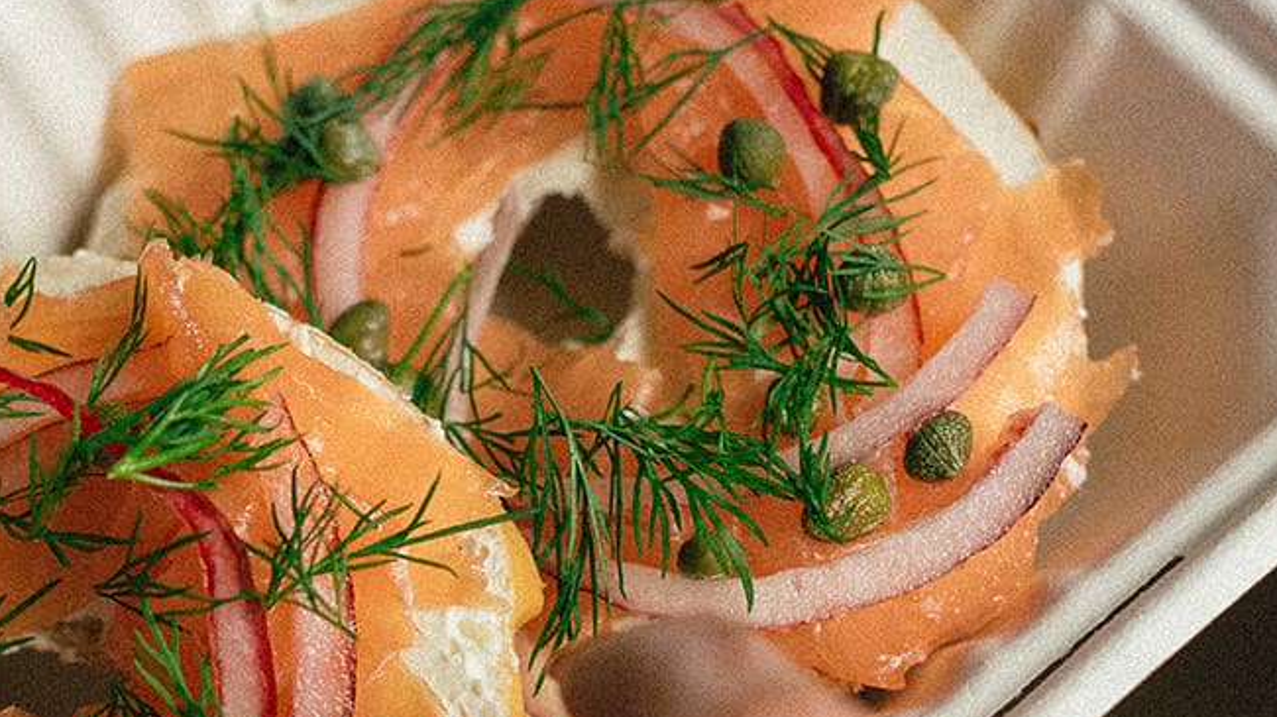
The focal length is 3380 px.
Check whether the width of the fresh dill sprig near <623, 492> is under 5 centimeters. True or false? True
I'd like the distance from the camera to the bagel with smoked salmon near <663, 248>. I need it in centimeters. 36.0
Depth estimate for the fresh dill sprig near <623, 492>, please. I need it in centimeters. 34.9
Not the pixel distance, the real one: how far is the fresh dill sprig near <623, 492> from the bagel with smoked salmon near <663, 248> in centimeters? 2.9
